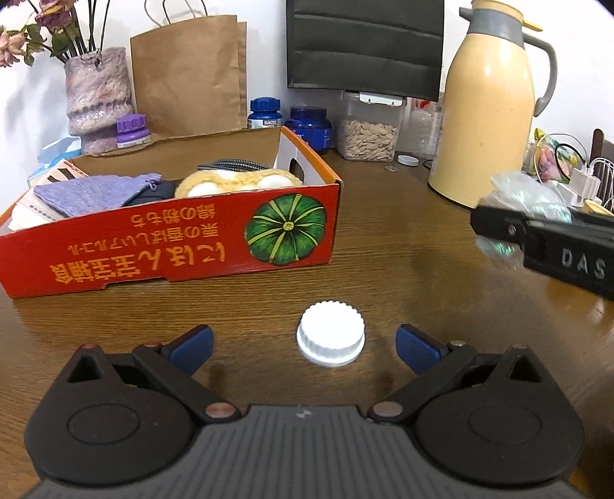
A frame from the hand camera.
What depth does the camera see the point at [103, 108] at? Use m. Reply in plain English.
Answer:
0.341 m, roughly.
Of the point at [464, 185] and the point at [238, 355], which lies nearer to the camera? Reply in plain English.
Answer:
It's the point at [238, 355].
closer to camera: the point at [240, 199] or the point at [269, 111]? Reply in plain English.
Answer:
the point at [240, 199]
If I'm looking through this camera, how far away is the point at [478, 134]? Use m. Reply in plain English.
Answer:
I'd say 0.291 m.
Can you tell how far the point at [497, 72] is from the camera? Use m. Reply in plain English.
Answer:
Looks like 0.238 m.
